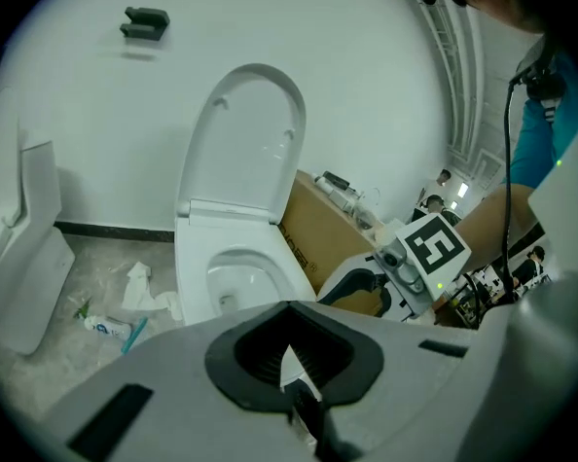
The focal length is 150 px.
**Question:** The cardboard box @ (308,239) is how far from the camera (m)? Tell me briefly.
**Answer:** Seen from the camera, the cardboard box @ (308,239) lies at a depth of 0.524 m.

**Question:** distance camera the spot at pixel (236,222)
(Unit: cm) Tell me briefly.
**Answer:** The distance between the lens and the spot at pixel (236,222) is 49.7 cm.

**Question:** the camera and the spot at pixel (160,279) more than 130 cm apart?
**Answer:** no

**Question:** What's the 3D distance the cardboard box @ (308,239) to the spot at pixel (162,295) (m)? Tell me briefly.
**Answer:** The straight-line distance between the cardboard box @ (308,239) and the spot at pixel (162,295) is 0.723 m.

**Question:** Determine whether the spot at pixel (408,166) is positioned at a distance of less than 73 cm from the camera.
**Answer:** no

